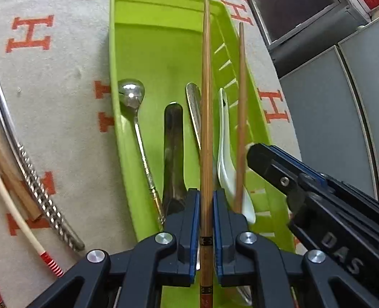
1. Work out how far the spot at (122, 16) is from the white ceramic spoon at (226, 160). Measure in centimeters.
Roughly 16.7 centimeters in a straight line.
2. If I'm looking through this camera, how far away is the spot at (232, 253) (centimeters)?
7.7 centimeters from the camera.
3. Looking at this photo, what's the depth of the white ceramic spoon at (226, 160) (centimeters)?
Estimated at 18.9 centimeters.
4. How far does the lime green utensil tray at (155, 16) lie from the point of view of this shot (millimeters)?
Somewhere near 187 millimeters.
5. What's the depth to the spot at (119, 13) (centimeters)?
About 17.0 centimeters from the camera.
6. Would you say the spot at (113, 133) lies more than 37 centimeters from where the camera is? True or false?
False
